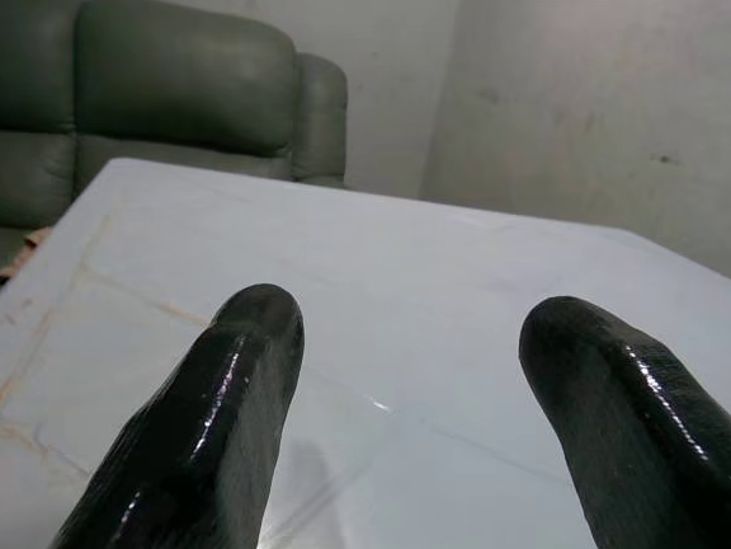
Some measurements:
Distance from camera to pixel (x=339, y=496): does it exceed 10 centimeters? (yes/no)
Yes
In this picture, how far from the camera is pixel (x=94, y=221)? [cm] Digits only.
43.8
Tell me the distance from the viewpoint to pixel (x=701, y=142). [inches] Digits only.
33.4
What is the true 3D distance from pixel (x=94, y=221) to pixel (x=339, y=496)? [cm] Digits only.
33.9
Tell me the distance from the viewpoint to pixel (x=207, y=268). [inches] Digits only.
15.6
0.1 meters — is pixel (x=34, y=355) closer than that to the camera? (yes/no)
No
